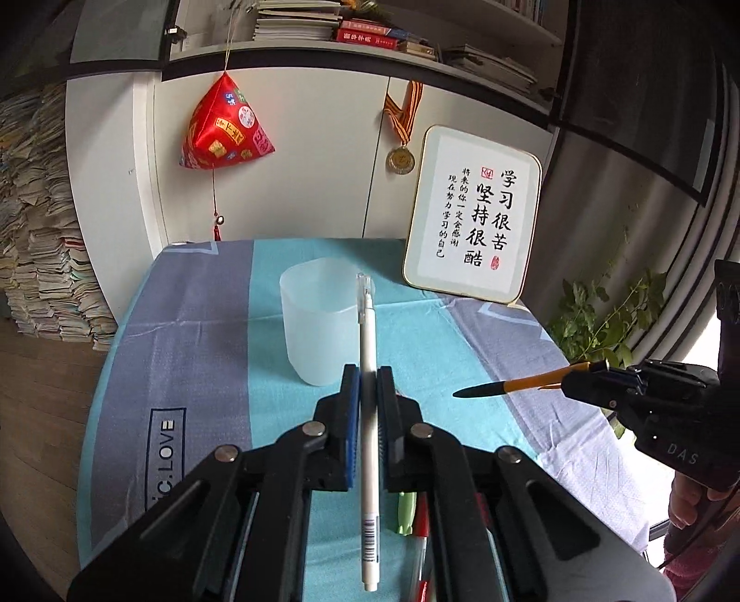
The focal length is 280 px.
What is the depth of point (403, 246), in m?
0.493
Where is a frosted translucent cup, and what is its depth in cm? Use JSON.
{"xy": [319, 289], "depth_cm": 25.1}
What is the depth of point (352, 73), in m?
0.449
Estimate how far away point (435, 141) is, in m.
0.347
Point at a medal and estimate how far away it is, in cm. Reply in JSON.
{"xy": [399, 161], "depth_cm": 59.9}
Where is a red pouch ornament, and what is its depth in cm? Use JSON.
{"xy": [225, 130], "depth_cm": 36.5}
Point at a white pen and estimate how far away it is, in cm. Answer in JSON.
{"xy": [366, 310], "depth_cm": 13.8}
